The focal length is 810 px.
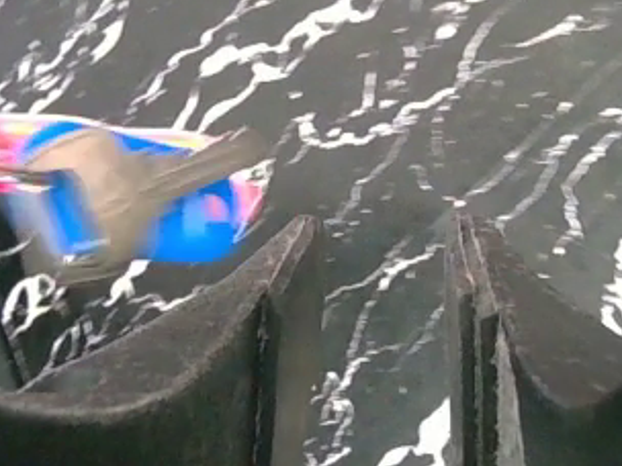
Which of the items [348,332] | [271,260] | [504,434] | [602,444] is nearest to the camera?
[602,444]

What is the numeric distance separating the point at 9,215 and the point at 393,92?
25.3 centimetres

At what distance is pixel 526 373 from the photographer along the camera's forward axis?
0.246 feet

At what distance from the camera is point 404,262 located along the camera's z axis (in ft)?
1.121

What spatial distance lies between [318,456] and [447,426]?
60mm

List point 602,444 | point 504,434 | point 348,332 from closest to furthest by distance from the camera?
point 602,444, point 504,434, point 348,332

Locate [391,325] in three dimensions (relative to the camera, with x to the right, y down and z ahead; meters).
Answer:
(0.034, 0.038, 0.339)

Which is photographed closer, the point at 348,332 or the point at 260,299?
the point at 260,299

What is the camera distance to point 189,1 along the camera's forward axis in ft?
1.466

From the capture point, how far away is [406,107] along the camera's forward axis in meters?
0.356

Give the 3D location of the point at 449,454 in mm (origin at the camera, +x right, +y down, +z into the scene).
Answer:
(54, 85, 315)

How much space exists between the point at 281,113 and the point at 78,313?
151 millimetres

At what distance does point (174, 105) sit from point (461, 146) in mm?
171

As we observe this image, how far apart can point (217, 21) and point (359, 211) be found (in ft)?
0.475

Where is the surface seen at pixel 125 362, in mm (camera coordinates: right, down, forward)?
(-18, 12, 83)

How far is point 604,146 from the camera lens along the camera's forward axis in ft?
0.990

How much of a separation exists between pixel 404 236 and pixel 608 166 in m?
0.091

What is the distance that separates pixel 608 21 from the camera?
1.015ft

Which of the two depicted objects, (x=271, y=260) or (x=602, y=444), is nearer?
(x=602, y=444)

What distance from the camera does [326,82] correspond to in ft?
1.257

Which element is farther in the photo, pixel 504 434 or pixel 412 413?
pixel 412 413

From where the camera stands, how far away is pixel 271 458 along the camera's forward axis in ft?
0.367

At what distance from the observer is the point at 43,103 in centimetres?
49.6
